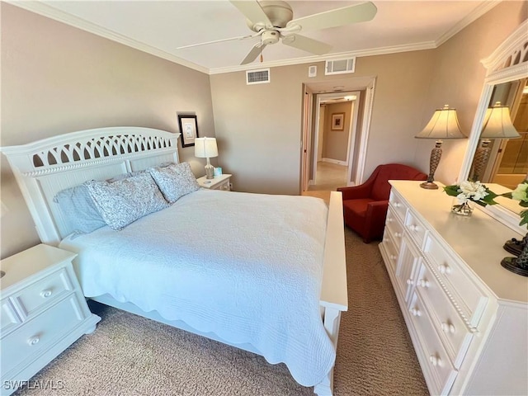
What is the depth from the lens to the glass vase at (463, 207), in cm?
149.5
